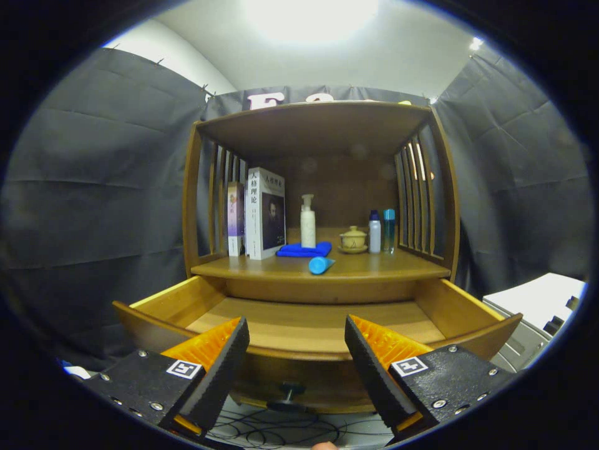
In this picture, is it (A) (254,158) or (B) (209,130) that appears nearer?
(B) (209,130)

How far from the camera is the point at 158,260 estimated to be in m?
0.821

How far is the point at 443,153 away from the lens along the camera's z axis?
307 mm

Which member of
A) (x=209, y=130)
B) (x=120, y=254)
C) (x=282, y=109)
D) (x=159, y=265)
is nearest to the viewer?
(x=282, y=109)

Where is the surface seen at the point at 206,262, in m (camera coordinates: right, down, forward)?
(-0.224, 0.103, 0.452)

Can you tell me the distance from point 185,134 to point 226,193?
36.57 inches

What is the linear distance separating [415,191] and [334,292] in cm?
37.5

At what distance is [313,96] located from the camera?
1.534 metres

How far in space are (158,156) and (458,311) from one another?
1.351m

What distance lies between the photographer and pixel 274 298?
0.478m

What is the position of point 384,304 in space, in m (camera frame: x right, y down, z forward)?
(0.202, 0.214, 0.422)

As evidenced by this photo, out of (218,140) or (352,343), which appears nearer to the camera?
(352,343)

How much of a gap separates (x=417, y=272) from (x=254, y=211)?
41.0 cm

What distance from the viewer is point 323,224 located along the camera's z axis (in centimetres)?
70.4

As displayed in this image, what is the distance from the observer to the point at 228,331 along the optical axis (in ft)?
0.384

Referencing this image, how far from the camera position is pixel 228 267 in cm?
42.0

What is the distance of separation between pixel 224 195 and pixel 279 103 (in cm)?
146.2

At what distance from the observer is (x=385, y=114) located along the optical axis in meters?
0.376

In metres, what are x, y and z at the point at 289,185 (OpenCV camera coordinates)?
(-0.036, -0.164, 0.724)

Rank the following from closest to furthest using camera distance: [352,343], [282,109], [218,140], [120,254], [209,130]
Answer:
1. [352,343]
2. [282,109]
3. [209,130]
4. [218,140]
5. [120,254]

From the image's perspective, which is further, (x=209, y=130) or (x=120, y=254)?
(x=120, y=254)

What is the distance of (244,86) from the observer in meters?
2.127

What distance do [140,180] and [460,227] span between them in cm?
182.9
